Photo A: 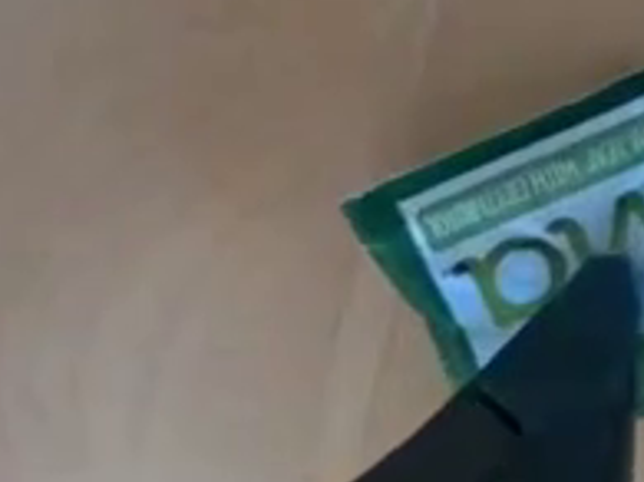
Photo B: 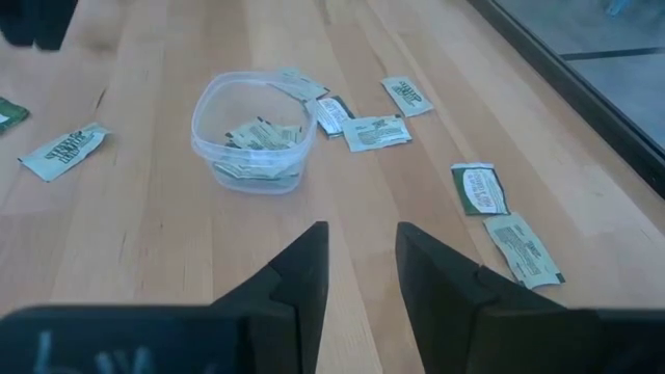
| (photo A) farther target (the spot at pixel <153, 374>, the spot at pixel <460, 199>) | The spot at pixel <153, 374>. |
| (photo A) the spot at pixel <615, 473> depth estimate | 74 mm. |
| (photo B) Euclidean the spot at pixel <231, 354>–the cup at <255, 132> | 229 mm. |
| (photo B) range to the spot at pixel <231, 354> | 35 mm. |
